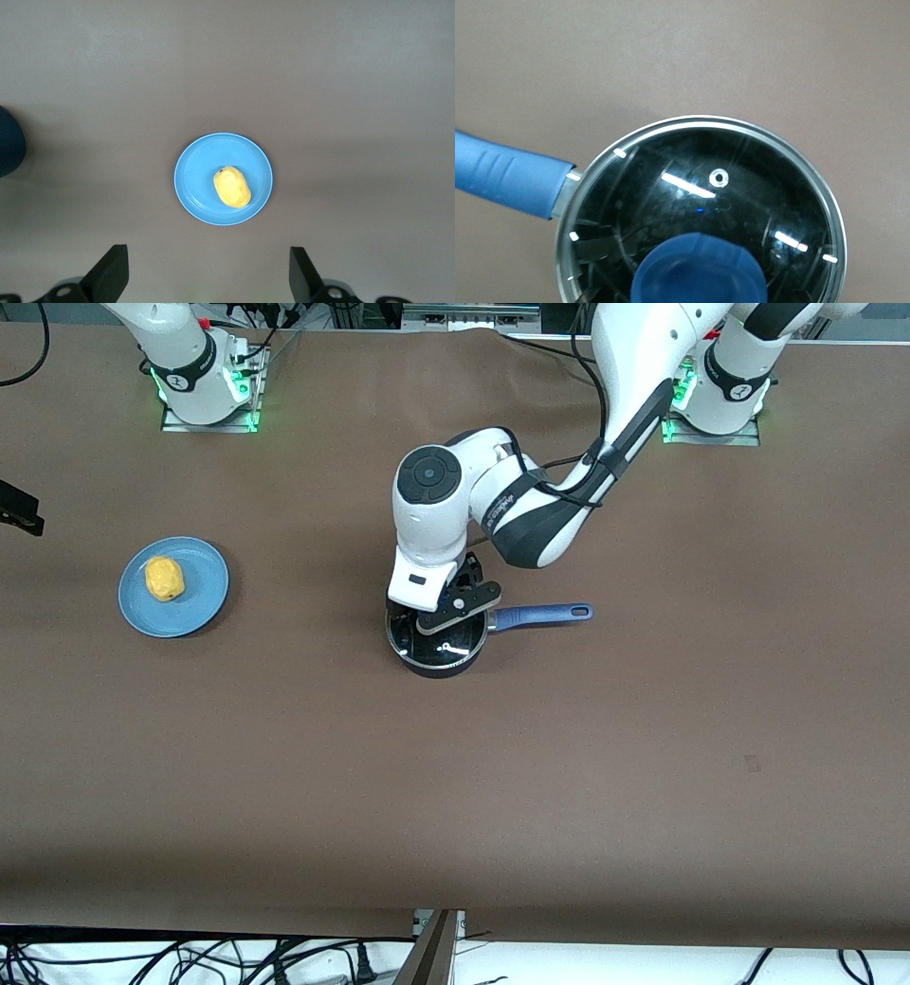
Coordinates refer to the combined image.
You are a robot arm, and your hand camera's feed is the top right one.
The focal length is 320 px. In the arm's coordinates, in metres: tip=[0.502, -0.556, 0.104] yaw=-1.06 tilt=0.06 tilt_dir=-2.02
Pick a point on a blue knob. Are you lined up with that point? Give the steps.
Blue knob: at (700, 295)
Going straight down, the gripper lands at: (698, 295)
Offset right in the picture ≈ 0.001 m
Offset up in the picture ≈ 0.008 m
Picture right, in the arm's axes = (cos(yaw), sin(yaw)) = (cos(-1.06), sin(-1.06)) = (0.489, -0.872)
Picture up, in the arm's axes = (-sin(yaw), cos(yaw)) = (0.872, 0.489)
Move = offset right × picture right + offset up × picture up = 0.001 × (0.489, -0.872) + 0.008 × (0.872, 0.489) = (0.007, 0.003) m
Target = tip + move = (0.502, -0.556) + (0.007, 0.003) = (0.509, -0.553) m
Distance to move = √(0.007² + 0.003²) = 0.008 m
Lined up (within 0.02 m)? 0.008 < 0.02, so yes
